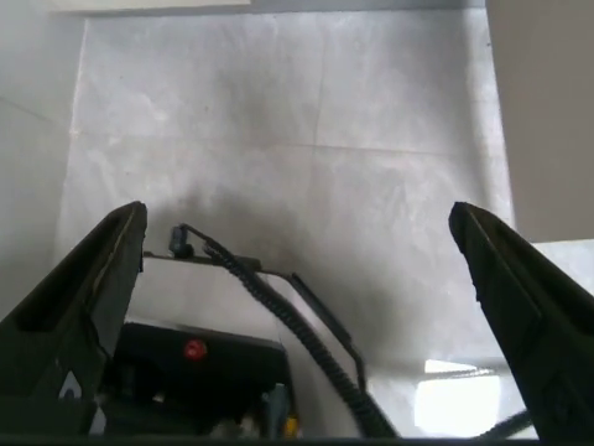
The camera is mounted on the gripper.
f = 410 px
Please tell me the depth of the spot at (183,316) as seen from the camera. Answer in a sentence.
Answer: The range from the camera to the spot at (183,316) is 55.3 centimeters.
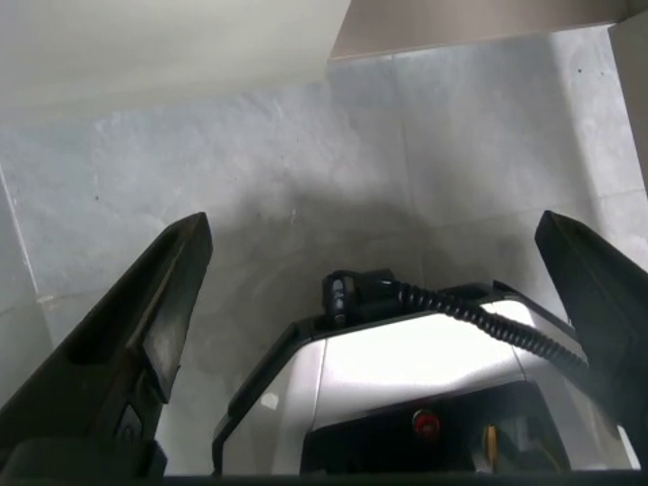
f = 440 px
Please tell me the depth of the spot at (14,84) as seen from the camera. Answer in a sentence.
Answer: The range from the camera to the spot at (14,84) is 31.1 centimeters.
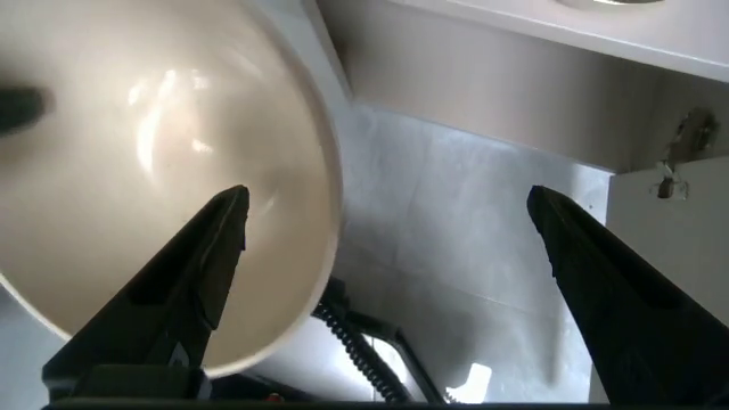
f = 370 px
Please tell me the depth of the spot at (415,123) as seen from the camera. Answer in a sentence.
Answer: The range from the camera to the spot at (415,123) is 67.0 centimeters.
